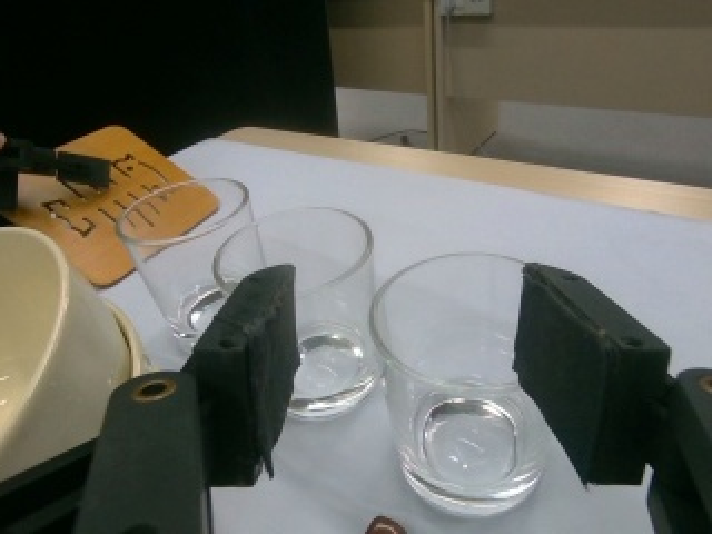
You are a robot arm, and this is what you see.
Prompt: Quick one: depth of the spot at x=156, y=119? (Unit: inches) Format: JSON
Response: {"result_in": 44.9}

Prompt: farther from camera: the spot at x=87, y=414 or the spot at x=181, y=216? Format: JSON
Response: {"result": "spot at x=181, y=216"}

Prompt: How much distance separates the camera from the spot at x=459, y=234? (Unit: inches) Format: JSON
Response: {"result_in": 14.5}

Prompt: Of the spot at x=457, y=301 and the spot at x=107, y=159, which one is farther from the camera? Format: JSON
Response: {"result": "spot at x=107, y=159"}

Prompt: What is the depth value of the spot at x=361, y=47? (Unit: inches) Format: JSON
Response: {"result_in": 72.2}

